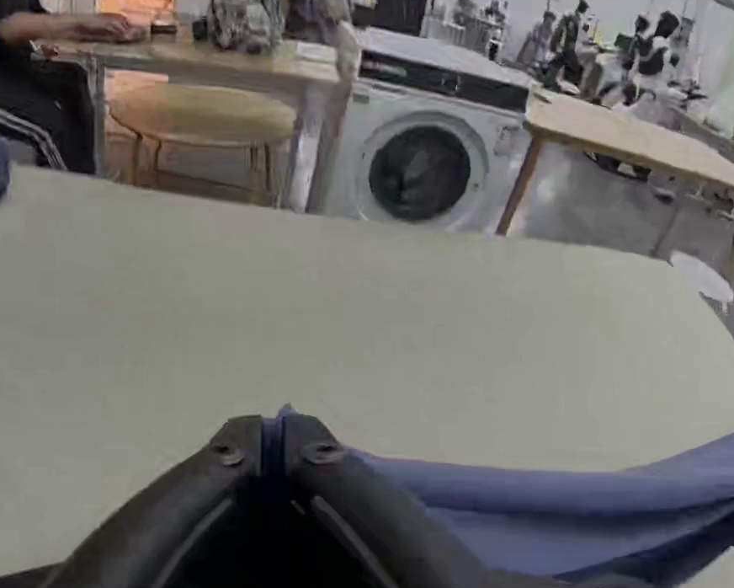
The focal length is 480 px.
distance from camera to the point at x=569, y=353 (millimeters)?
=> Around 847 mm.
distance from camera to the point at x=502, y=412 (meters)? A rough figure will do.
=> Around 0.70 m.
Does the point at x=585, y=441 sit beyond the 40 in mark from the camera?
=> No.
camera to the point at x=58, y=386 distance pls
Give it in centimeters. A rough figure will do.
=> Around 50 cm.
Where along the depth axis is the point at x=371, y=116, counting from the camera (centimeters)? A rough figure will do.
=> Around 140 cm.
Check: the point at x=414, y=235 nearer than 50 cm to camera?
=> No.
